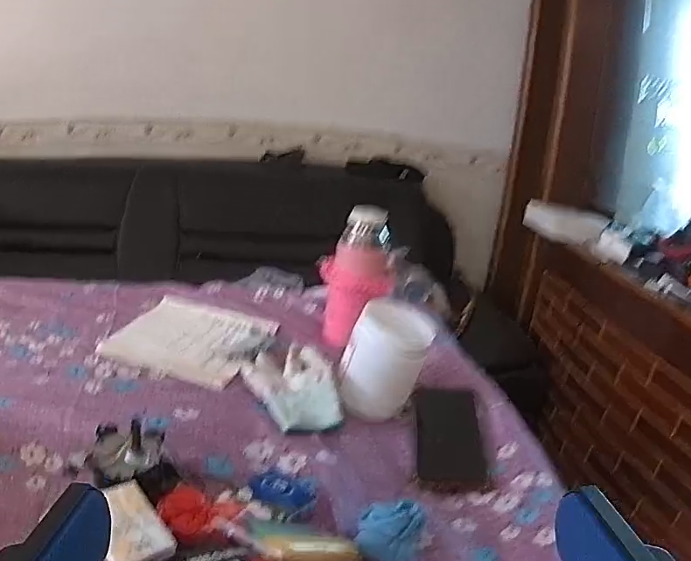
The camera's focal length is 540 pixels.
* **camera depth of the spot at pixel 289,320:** 779 mm
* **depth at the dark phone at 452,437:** 528 mm
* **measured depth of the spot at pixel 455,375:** 629 mm
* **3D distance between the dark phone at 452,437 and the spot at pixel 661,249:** 868 mm
